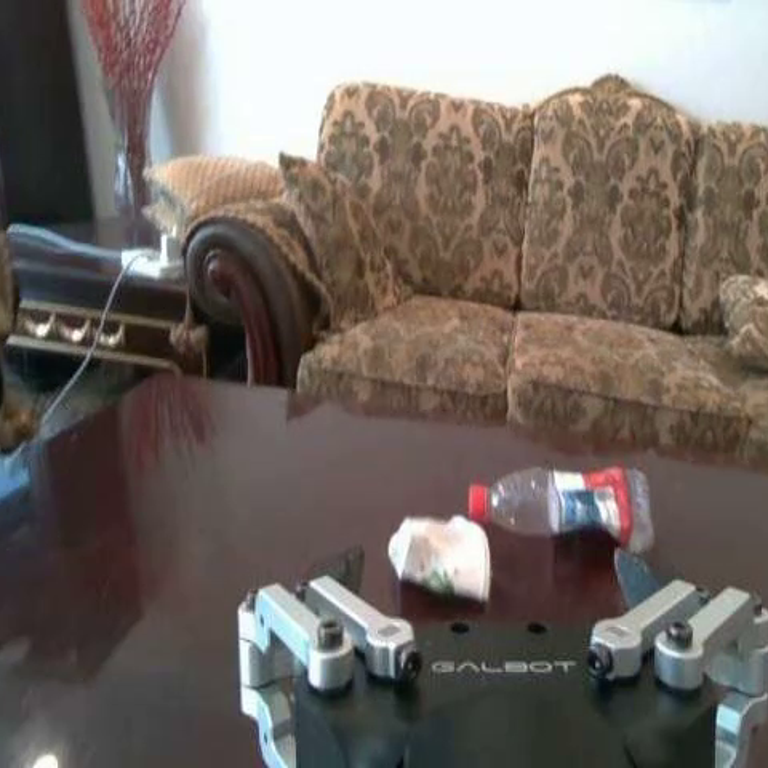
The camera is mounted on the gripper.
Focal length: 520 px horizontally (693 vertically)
Tell me the distance from the viewpoint to the red label at (621, 498). In meters, please. Answer: Close to 0.633 m.
how long the crumpled white paper scrap at (440, 557) is (meters)? Answer: It measures roughly 0.107 m.
What's the z-distance of the crumpled white paper scrap at (440, 557) from the camera (meters)? Answer: It's roughly 0.536 m from the lens.
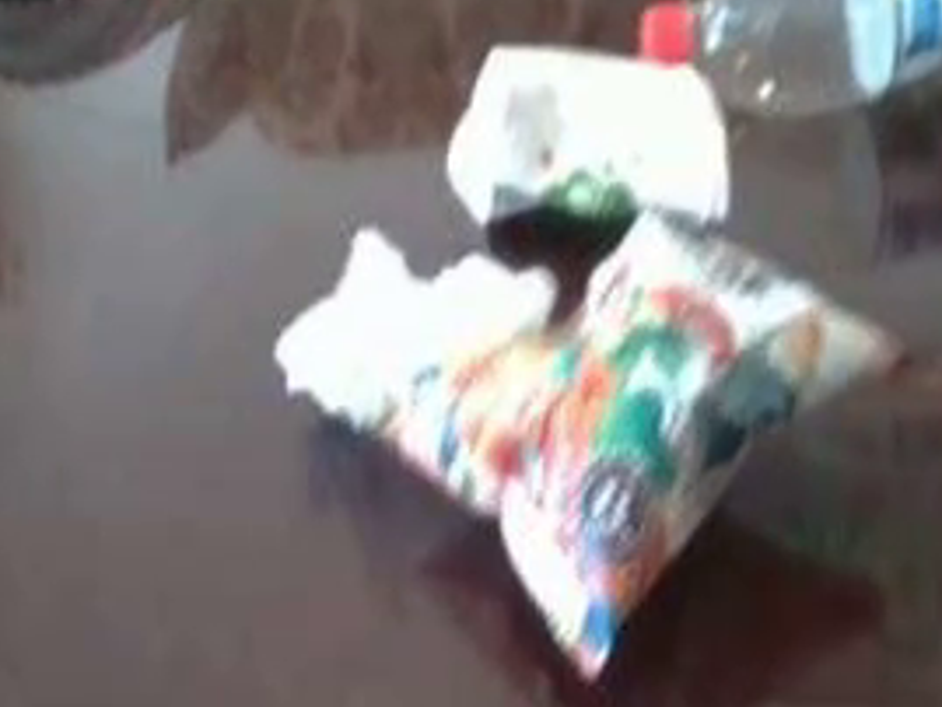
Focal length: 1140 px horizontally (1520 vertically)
Tell me the distance from the viewpoint to the colourful wrapper at (649, 411). In meters, please. Answer: Close to 0.279 m.
how long the white paper scrap at (590, 141) is (meters)? Answer: It measures roughly 0.107 m.
What's the z-distance of the white paper scrap at (590, 141) from the camera (meters)? Answer: It's roughly 0.446 m from the lens.
